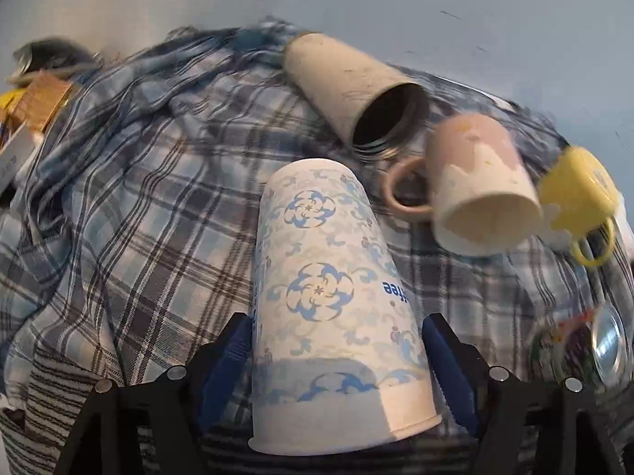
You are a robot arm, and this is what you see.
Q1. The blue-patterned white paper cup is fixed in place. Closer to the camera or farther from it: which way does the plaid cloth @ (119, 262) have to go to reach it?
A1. Closer.

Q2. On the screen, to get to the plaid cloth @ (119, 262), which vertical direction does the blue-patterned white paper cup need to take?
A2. Up.

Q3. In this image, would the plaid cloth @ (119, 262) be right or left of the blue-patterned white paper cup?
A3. Left.

